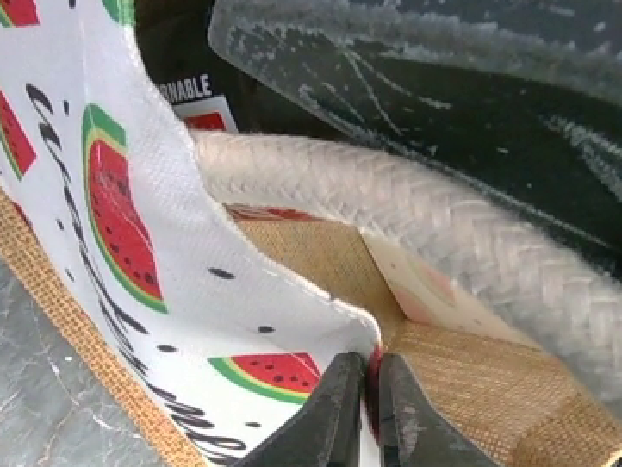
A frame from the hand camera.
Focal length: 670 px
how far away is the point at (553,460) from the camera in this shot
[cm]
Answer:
20.8cm
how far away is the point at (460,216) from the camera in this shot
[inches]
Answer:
3.0in
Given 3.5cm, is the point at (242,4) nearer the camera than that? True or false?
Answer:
false
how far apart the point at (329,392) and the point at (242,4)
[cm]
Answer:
6.6cm
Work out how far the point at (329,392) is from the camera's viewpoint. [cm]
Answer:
11.5cm
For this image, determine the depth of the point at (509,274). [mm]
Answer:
71mm
